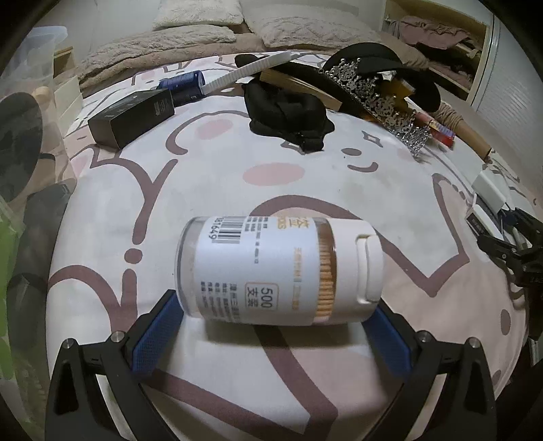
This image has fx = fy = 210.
Operator: xyz of the toothpick jar relative to the camera, in m, axes x right, y up, z backward.
Robot: [0.003, -0.014, -0.072]
